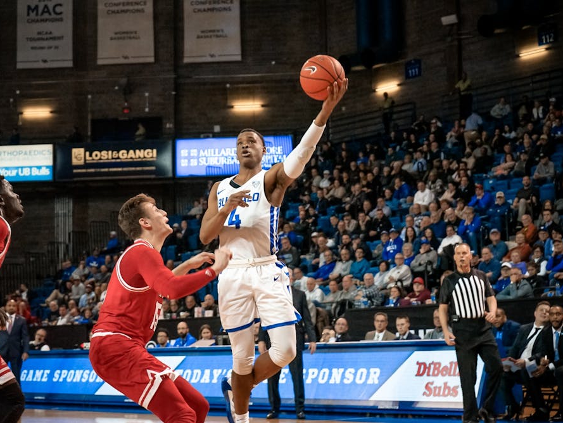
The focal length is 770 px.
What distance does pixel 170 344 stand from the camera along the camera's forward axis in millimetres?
14025

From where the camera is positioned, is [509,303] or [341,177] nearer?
[509,303]

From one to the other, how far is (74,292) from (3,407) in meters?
17.6

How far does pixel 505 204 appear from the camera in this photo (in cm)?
1546

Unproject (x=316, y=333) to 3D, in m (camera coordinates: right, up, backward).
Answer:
(0.58, -2.03, -12.87)

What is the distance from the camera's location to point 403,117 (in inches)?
985

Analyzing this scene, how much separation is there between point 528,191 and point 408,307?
4.69 meters

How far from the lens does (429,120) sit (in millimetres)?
24819

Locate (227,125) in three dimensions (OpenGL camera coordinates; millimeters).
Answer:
(-1981, 3132, -28136)

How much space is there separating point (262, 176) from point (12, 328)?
30.0 feet

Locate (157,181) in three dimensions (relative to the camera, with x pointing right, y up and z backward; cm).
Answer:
(-434, 106, -2703)

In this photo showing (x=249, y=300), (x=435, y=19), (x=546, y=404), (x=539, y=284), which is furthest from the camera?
(x=435, y=19)

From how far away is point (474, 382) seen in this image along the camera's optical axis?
27.8 feet

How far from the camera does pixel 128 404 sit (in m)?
12.8

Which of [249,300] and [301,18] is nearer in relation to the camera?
[249,300]

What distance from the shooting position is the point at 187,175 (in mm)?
26279

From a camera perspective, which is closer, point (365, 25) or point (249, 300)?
point (249, 300)

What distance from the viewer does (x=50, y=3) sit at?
28143 millimetres

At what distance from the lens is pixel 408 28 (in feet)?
85.3

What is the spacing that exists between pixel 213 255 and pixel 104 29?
2486cm

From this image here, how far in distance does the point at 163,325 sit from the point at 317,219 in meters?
5.78

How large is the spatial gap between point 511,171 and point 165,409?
539 inches

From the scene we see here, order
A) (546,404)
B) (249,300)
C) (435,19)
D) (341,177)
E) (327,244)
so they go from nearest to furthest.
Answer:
1. (249,300)
2. (546,404)
3. (327,244)
4. (341,177)
5. (435,19)
